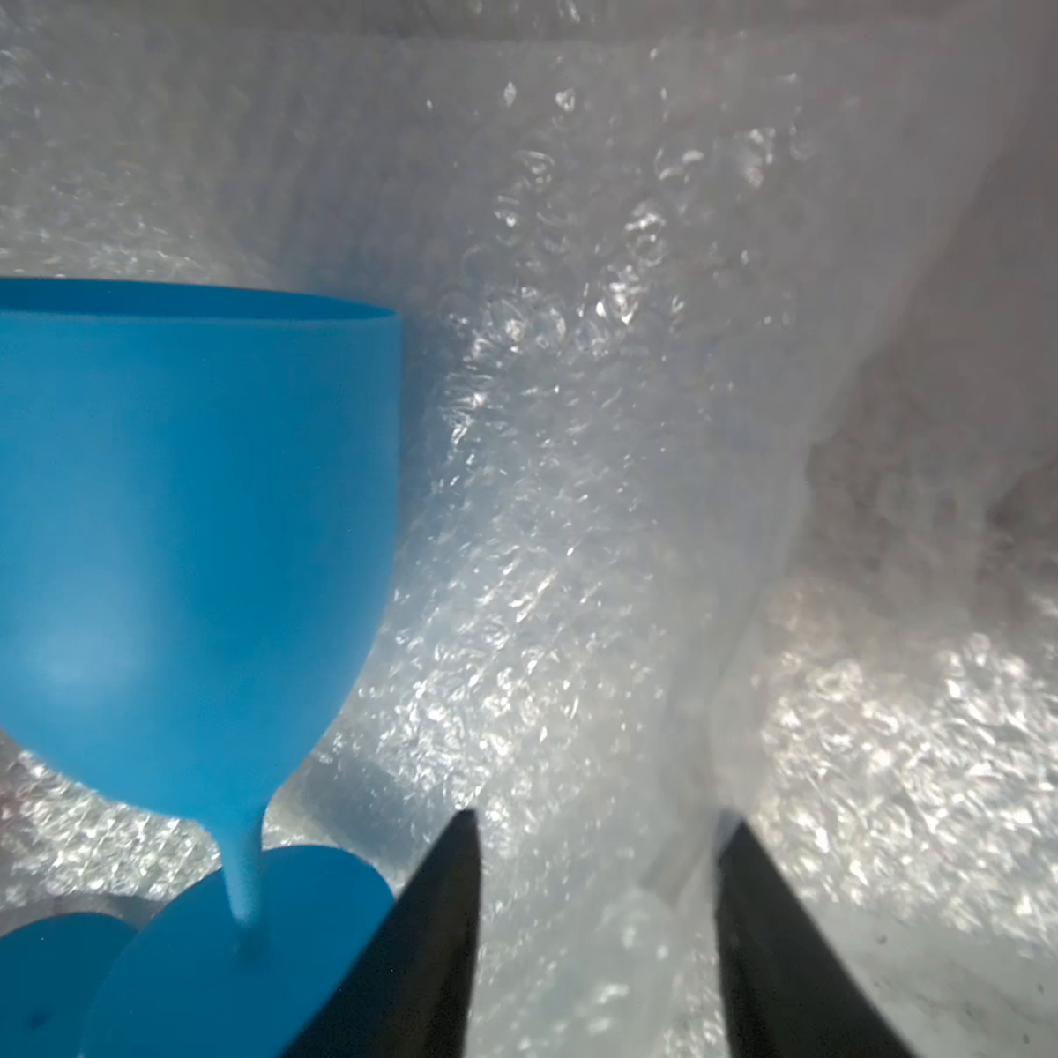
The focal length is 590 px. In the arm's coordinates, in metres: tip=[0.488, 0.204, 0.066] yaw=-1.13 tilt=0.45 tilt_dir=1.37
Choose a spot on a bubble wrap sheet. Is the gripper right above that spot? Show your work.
Bubble wrap sheet: pixel (646, 204)
Spot straight below the gripper: (681, 699)
Offset right in the image ≈ -0.010 m
Offset up in the image ≈ 0.103 m
Image right, in the arm's axes = (cos(yaw), sin(yaw)) = (cos(-1.13), sin(-1.13)) = (0.427, -0.904)
Image up, in the arm's axes = (-sin(yaw), cos(yaw)) = (0.904, 0.427)
Move = offset right · image right + offset up · image up = -0.010 · (0.427, -0.904) + 0.103 · (0.904, 0.427) = (0.089, 0.053) m
Target = tip + move = (0.488, 0.204) + (0.089, 0.053) = (0.577, 0.257) m
Length of the move = √(0.089² + 0.053²) = 0.104 m
Lined up (within 0.02 m)? 0.104 ≥ 0.02, so no
